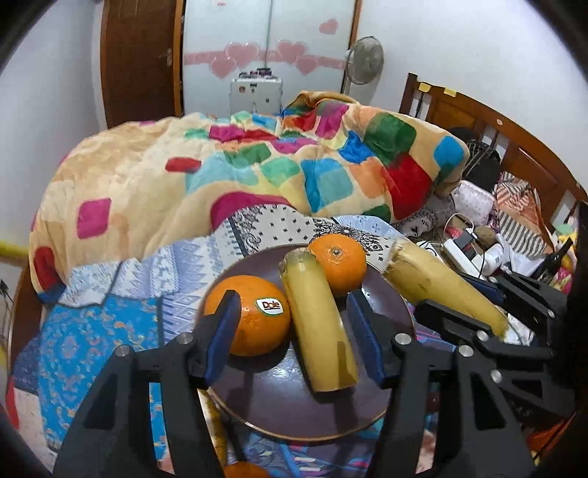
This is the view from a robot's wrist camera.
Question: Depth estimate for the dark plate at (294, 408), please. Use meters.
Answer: 0.13 meters, roughly.

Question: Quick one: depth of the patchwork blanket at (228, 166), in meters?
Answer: Roughly 0.44 meters.

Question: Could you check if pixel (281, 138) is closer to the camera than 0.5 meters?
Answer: No

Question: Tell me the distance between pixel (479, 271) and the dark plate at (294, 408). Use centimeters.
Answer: 60 centimeters

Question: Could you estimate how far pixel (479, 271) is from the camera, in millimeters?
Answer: The depth is 458 millimeters.

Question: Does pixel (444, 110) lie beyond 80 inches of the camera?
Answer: No

